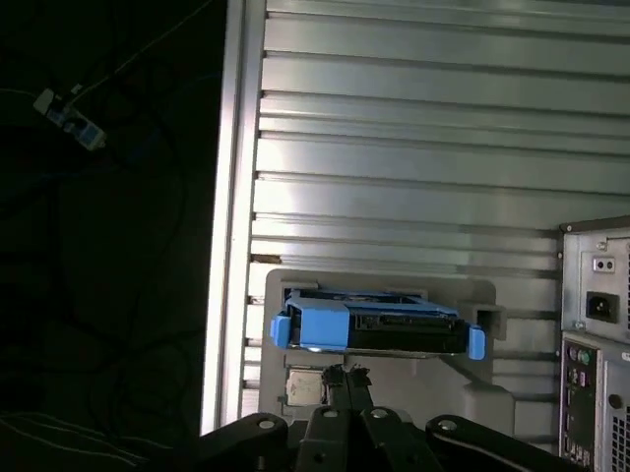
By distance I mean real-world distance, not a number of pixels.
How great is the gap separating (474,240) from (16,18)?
4.930ft

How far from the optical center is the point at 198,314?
3.854 feet

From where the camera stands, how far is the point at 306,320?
21.1 cm

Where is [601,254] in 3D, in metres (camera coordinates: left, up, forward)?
(-0.252, -0.012, 0.338)

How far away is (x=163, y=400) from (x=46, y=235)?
609 millimetres

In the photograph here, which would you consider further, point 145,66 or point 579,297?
point 145,66

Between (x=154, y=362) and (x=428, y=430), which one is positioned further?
(x=154, y=362)

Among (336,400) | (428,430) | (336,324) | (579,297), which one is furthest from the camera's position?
(579,297)

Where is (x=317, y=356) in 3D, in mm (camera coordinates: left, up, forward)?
(-2, -105, 354)

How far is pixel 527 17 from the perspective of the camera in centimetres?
38.5

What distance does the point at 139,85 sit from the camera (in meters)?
1.193

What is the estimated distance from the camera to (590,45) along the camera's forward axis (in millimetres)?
384

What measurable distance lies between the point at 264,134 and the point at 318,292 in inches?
6.39

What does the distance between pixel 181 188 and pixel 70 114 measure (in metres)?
0.397

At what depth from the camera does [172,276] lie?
1.175 m

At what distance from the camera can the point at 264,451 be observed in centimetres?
10.1

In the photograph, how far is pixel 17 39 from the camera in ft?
3.868

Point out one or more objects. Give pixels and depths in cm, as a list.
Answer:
- pale grey holder (483, 295): 36.9 cm
- disk (379, 328): 21.6 cm
